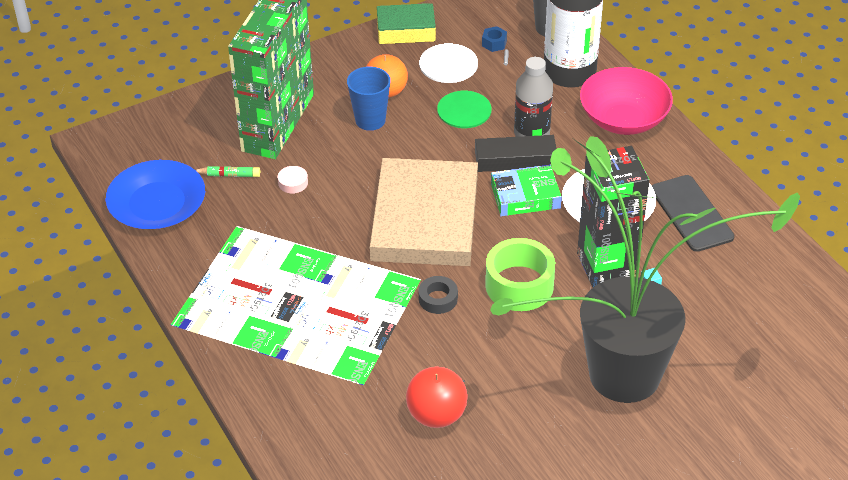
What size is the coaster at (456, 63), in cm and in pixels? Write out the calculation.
True size ~ 9.4 cm
Edge pixels: (420, 63), (477, 63)
Apparent size = 477 - 420 = 57 px
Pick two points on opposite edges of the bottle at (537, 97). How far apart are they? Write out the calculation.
True size ~ 5.5 cm
Edge pixels: (515, 96), (551, 98)
Apparent size = sqrt((551 - 515)**2 + (98 - 96)**2) = 36 px
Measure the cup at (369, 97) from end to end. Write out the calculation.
True size ~ 9.9 cm
Edge pixels: (369, 67), (369, 130)
Apparent size = 130 - 67 = 63 px
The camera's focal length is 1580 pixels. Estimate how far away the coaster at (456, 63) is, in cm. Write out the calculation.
Depth = focal length * true size / apparent size = 1580 * 9.4 / 57 = 260.6 cm
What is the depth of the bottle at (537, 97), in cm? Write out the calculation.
Depth = focal length * true size / apparent size = 1580 * 5.5 / 36 = 241.4 cm
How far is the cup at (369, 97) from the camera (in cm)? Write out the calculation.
Depth = focal length * true size / apparent size = 1580 * 9.9 / 63 = 248.3 cm
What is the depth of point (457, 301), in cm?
226.0
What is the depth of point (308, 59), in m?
2.509
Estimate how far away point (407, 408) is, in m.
2.127
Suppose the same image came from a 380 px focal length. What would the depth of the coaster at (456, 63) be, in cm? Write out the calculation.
Depth = focal length * true size / apparent size = 380 * 9.4 / 57 = 62.7 cm
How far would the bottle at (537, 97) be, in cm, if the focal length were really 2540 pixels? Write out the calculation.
Depth = focal length * true size / apparent size = 2540 * 5.5 / 36 = 388.1 cm
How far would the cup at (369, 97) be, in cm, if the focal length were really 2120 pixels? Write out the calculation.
Depth = focal length * true size / apparent size = 2120 * 9.9 / 63 = 333.1 cm
